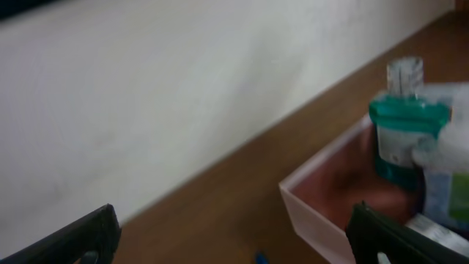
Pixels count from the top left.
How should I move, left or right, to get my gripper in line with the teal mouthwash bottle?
right
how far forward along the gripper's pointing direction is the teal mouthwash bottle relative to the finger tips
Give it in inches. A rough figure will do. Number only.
7
